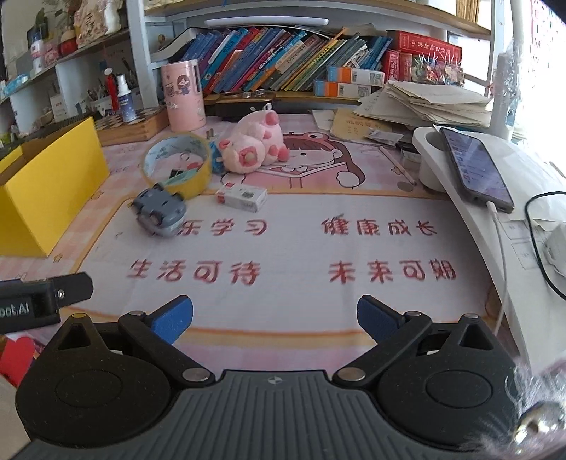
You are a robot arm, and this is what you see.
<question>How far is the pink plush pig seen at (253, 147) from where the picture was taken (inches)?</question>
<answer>13.7</answer>
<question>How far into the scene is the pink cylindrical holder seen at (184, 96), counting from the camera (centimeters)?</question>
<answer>48.7</answer>
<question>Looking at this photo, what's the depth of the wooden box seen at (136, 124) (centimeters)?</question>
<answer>50.4</answer>
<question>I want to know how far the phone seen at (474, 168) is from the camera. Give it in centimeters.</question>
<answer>23.9</answer>
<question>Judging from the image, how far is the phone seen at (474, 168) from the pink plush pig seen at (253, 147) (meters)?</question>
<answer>0.290</answer>
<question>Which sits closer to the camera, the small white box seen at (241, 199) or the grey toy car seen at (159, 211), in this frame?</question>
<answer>grey toy car</answer>
